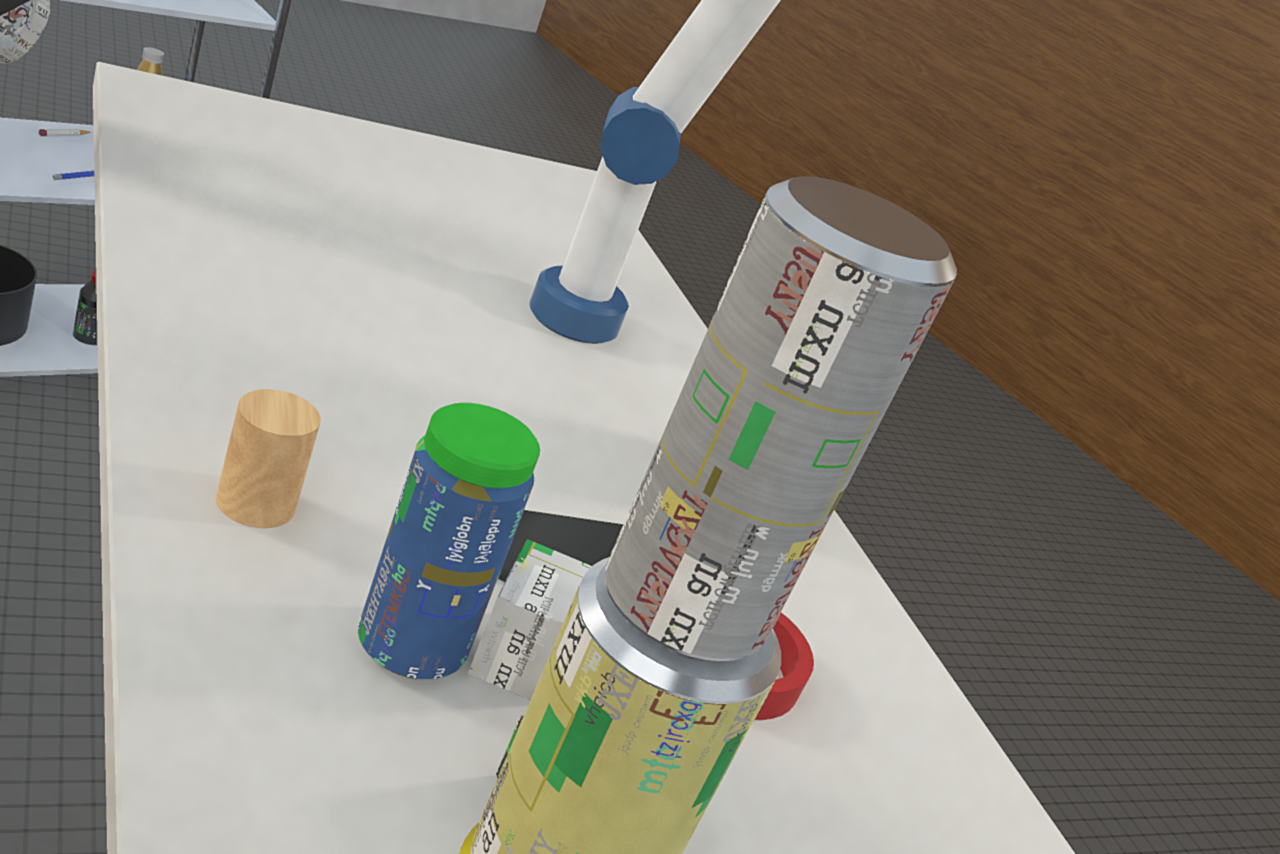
Which object lies further away from the lens, the cylinder at (x=267, y=458) or the can at (x=775, y=415)?
Options: the cylinder | the can
Answer: the cylinder
How far into the scene is the box at (x=527, y=619), counting from the camera?
Options: 72 cm | 109 cm | 164 cm | 248 cm
Answer: 72 cm
Where along the depth axis is the spot at (x=743, y=749), counting from the camera?
Options: 78 cm | 170 cm | 371 cm
Answer: 78 cm
Give me the depth of the spot at (x=1006, y=682).
Options: 450 cm | 224 cm | 56 cm | 112 cm
Answer: 224 cm
